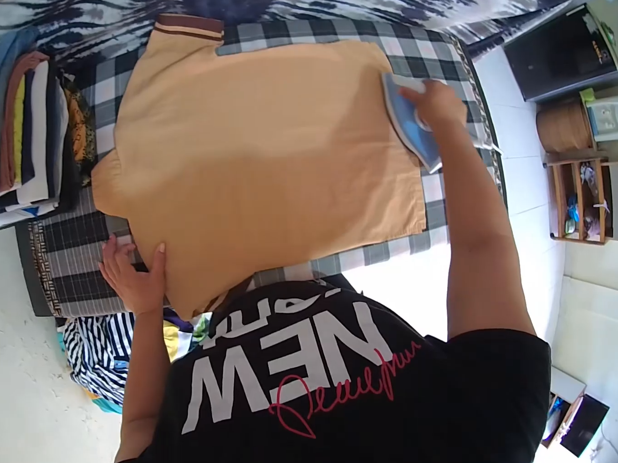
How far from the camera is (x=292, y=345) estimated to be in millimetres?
261

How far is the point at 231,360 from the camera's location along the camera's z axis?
26.0cm

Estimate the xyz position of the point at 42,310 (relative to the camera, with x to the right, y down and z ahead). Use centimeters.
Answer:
(-54.7, 17.4, 36.7)

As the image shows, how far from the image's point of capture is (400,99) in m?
0.469

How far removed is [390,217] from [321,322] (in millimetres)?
292

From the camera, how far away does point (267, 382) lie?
22.6cm

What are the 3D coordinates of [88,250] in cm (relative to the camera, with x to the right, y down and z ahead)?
(-39.8, 3.6, 39.3)

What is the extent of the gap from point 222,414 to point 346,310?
162 mm

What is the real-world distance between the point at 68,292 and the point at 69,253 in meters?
0.082

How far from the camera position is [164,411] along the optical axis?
8.98 inches

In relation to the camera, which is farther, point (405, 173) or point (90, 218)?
point (405, 173)

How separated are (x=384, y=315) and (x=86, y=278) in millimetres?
504

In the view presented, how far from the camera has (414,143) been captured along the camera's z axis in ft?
1.594

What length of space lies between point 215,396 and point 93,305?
1.199 feet

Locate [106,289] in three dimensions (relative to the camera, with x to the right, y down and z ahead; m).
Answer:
(-0.366, 0.110, 0.406)

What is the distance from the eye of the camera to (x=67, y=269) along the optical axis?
383mm

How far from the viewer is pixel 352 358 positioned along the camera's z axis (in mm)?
231

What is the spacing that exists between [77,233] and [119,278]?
0.472 feet

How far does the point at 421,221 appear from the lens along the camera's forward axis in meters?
0.526

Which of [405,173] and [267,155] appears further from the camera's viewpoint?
[405,173]

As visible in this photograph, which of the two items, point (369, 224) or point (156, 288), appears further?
point (369, 224)
